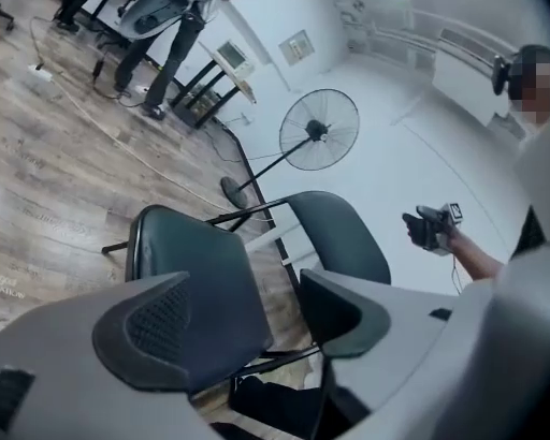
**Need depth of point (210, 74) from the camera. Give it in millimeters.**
1807

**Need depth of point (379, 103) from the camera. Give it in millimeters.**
1788

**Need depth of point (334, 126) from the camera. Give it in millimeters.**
1312

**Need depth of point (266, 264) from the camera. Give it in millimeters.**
1566

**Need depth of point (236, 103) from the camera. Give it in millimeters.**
2412

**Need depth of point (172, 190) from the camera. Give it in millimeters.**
902

